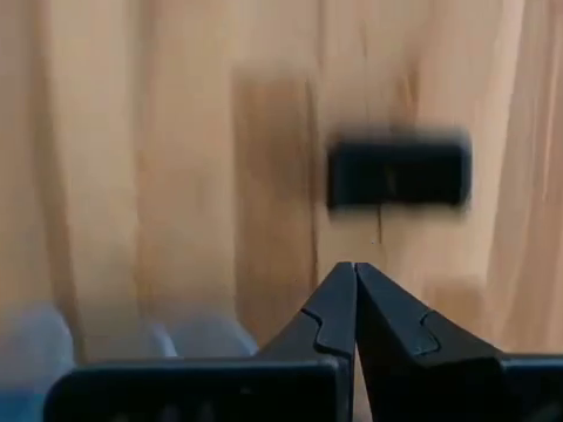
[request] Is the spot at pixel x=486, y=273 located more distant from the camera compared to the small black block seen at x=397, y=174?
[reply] Yes
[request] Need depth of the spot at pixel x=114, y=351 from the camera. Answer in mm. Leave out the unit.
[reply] 240
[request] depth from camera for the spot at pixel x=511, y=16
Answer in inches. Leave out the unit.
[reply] 6.2
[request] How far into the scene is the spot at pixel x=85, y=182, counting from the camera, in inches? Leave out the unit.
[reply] 7.9
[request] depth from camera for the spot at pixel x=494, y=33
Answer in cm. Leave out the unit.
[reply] 15.9
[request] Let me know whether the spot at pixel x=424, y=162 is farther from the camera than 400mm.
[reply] No
